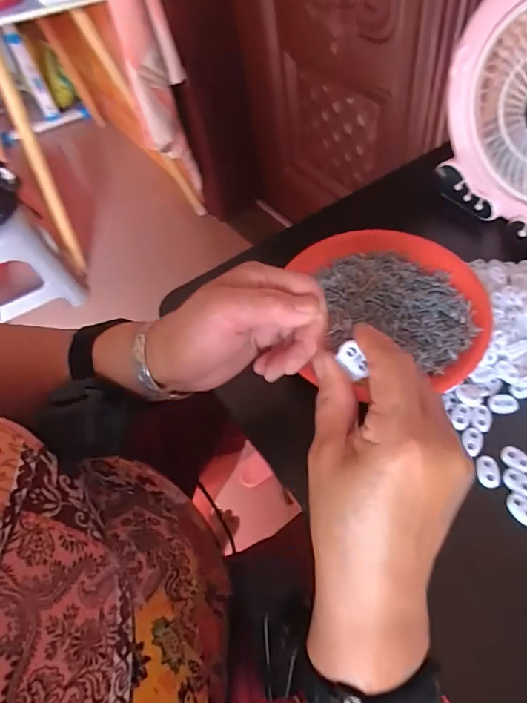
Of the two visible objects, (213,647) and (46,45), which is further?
(46,45)

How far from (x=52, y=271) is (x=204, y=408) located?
995 millimetres

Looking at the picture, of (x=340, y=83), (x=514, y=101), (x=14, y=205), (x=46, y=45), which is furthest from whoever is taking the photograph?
(x=46, y=45)

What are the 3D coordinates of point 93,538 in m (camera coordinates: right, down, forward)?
(-0.086, 0.098, 0.275)

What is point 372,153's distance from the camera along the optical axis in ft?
3.707

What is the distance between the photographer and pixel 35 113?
2.114m

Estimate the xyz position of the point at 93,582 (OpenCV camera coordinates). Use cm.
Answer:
(-7.9, 11.2, 25.5)

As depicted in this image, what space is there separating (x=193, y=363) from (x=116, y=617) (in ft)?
0.427

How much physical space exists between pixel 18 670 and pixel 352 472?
0.151 meters

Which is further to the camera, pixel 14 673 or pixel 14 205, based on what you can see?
pixel 14 205

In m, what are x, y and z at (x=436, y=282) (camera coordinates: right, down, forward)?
(0.175, -0.071, 0.410)

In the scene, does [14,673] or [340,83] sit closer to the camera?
[14,673]

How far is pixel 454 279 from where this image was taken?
404 millimetres

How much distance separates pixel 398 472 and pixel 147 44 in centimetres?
129.7

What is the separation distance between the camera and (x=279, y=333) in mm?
315

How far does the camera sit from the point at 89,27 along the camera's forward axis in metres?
1.194

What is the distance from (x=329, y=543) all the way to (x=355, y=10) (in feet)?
3.289

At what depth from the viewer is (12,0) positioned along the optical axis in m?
1.088

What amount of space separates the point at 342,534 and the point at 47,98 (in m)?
2.320

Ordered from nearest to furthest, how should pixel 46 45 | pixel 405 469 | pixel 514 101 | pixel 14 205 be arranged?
pixel 405 469 → pixel 514 101 → pixel 14 205 → pixel 46 45

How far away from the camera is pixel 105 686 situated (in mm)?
225

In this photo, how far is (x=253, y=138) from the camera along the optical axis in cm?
156.2

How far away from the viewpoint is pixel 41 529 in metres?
0.253
